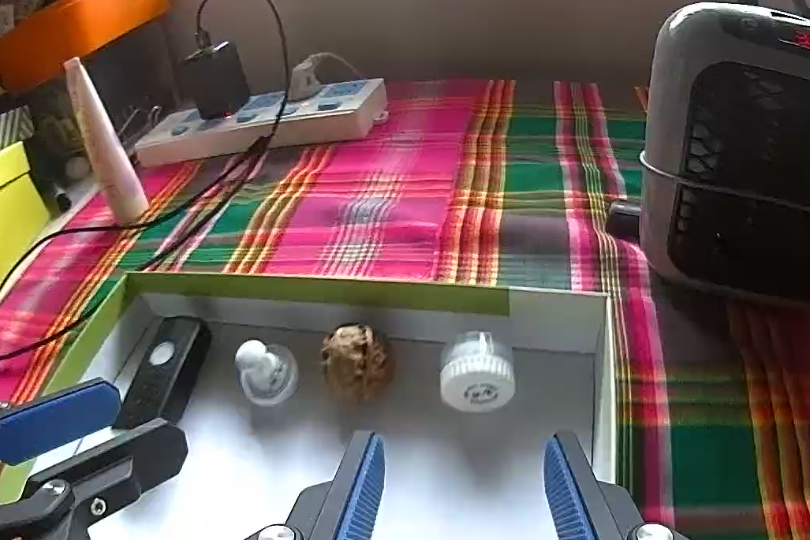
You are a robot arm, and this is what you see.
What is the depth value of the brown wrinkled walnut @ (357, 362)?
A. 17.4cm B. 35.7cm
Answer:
A
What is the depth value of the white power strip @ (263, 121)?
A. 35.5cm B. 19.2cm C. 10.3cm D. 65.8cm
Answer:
A
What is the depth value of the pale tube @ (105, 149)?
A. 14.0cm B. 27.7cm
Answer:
B
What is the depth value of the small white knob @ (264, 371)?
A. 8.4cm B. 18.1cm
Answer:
B
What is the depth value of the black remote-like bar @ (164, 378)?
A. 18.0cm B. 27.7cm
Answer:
A
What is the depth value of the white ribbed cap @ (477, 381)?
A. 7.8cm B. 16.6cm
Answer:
B
